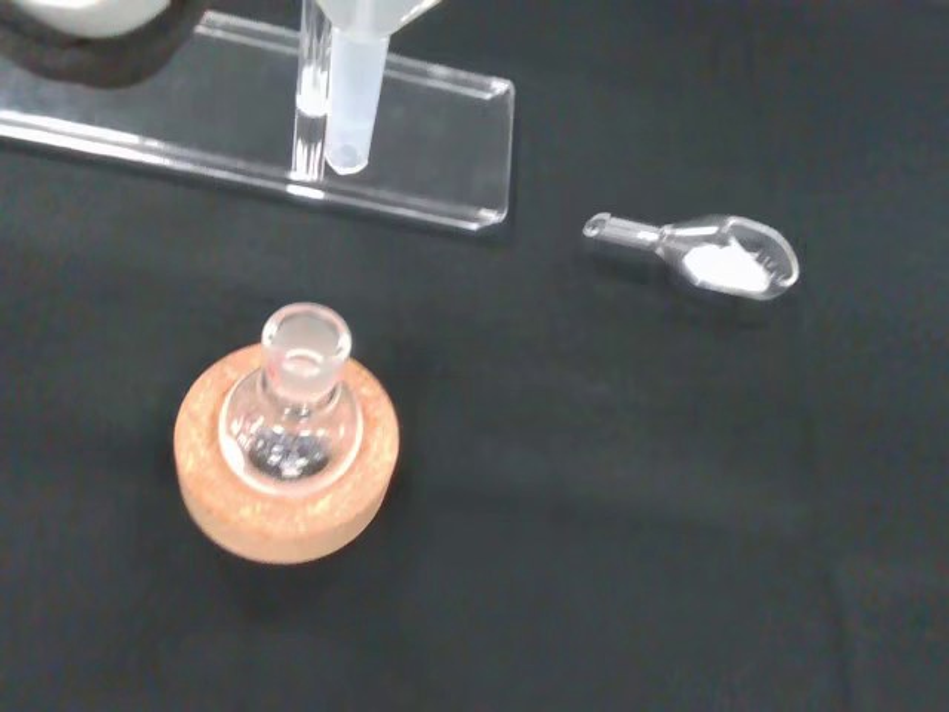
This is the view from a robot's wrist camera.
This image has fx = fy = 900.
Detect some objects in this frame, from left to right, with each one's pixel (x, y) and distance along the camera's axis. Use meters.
- clear acrylic stand: [243, 103], 0.437 m
- cork ring stand: [248, 522], 0.306 m
- glass flask: [292, 424], 0.308 m
- white powder: [730, 267], 0.447 m
- glass flask: [740, 257], 0.447 m

